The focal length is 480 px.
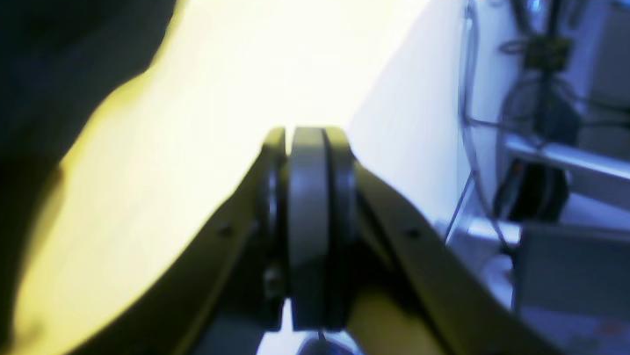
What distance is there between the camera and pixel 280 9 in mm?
324

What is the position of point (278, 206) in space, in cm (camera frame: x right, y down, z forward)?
(-0.7, 0.6, 9.8)

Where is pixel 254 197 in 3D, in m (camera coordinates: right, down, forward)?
(-0.012, 0.004, 0.096)

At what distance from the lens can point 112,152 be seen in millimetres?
236

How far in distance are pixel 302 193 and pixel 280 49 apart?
25.8 centimetres

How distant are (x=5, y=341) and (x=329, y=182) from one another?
19.2 cm

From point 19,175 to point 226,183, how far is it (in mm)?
135

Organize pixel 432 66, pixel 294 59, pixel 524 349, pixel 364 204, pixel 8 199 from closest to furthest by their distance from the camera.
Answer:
pixel 524 349
pixel 364 204
pixel 8 199
pixel 294 59
pixel 432 66

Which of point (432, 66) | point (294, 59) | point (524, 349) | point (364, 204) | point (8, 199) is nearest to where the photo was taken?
point (524, 349)

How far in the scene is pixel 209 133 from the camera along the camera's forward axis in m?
0.29

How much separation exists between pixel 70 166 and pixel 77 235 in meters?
0.03

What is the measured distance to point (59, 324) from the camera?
23.1cm

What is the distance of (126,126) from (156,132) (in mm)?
19

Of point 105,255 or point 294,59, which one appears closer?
point 105,255

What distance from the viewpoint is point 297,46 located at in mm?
352

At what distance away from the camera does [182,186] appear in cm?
28.4

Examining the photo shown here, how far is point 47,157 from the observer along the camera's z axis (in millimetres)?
206

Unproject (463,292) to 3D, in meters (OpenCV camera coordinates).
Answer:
(0.021, 0.016, 0.069)

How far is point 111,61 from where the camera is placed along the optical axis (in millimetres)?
223

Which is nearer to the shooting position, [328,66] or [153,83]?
[153,83]

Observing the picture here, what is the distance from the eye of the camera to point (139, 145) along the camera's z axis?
9.80 inches

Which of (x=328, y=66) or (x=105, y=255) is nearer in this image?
(x=105, y=255)

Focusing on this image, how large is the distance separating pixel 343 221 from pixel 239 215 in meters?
0.02
